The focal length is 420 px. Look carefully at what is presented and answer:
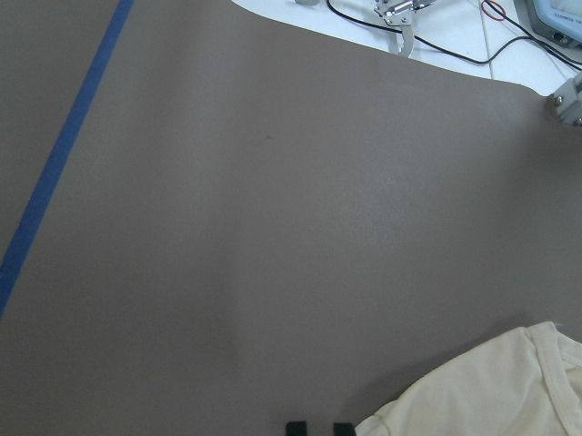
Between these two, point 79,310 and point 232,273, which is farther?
point 232,273

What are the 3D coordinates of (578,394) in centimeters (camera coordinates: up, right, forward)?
(-10.9, 17.9, 26.1)

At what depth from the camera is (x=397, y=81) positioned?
34.7 centimetres

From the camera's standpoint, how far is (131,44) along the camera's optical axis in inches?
11.69

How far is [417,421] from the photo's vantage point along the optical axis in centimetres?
22.8

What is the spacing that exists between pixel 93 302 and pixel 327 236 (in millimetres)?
138

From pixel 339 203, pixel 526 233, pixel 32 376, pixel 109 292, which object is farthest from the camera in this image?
pixel 526 233

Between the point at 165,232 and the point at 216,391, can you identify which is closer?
the point at 216,391

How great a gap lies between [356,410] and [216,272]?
0.348 ft

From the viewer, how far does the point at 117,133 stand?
26.4 centimetres

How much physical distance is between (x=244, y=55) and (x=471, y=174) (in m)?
0.194

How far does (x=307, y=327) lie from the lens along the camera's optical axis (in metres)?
0.239

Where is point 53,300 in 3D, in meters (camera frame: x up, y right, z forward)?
(-0.040, -0.121, 0.214)

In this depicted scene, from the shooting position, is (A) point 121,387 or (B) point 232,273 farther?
(B) point 232,273

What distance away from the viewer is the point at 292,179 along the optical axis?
11.03 inches

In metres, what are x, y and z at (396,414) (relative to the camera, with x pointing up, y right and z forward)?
(-0.104, 0.056, 0.227)

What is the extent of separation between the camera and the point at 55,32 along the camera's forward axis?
28.6cm

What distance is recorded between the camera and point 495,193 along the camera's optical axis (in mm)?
318

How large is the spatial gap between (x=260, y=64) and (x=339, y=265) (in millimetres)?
165

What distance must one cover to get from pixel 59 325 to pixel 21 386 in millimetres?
30

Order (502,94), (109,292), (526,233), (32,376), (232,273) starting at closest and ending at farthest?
(32,376)
(109,292)
(232,273)
(526,233)
(502,94)

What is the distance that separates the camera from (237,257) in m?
0.247

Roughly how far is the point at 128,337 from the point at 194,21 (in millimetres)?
236
